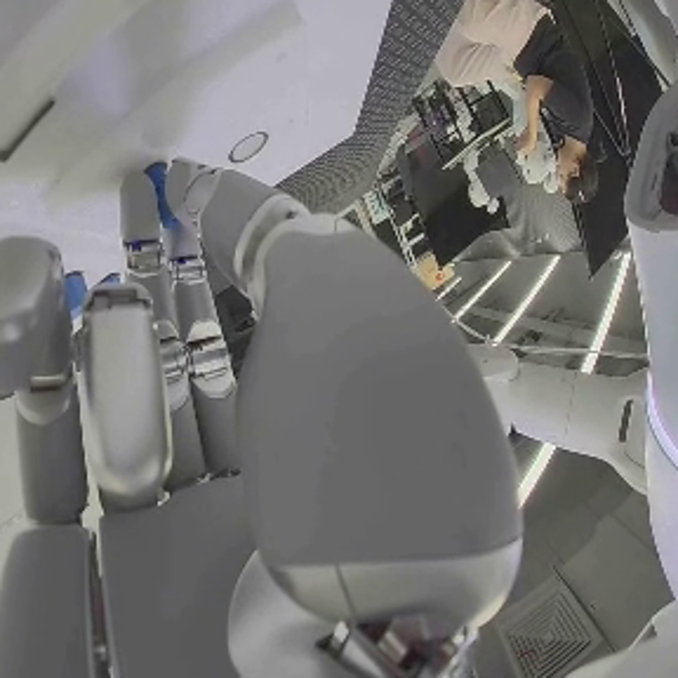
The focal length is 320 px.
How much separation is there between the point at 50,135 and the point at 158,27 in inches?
1.71

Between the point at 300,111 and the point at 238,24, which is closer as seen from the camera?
the point at 238,24

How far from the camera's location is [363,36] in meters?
0.13

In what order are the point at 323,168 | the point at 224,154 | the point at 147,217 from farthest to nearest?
the point at 323,168
the point at 224,154
the point at 147,217

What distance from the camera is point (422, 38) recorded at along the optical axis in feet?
0.53

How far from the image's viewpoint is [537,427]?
0.43 m

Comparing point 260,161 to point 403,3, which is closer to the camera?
point 403,3

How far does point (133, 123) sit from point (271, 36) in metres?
0.06

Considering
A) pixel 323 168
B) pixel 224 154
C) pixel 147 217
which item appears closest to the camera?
pixel 147 217

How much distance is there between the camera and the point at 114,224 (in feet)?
0.41

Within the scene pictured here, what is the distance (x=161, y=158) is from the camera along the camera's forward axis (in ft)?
0.35

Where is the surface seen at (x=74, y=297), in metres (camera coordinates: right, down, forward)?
(-0.141, -0.014, 0.129)

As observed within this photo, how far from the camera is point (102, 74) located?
55 mm

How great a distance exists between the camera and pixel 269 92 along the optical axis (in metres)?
0.12

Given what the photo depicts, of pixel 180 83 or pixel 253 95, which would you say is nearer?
pixel 180 83

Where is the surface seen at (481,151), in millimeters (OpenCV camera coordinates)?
(1253, -1192, 2392)

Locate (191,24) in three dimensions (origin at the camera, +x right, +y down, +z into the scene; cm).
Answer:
(-3.7, -7.0, 6.3)

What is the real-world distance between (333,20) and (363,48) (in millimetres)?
41

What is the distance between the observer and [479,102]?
2.21 metres

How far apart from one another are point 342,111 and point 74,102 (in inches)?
6.80

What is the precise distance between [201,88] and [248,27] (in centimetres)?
2.4

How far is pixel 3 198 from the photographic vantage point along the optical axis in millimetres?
61

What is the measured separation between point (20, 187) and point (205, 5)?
0.263 ft
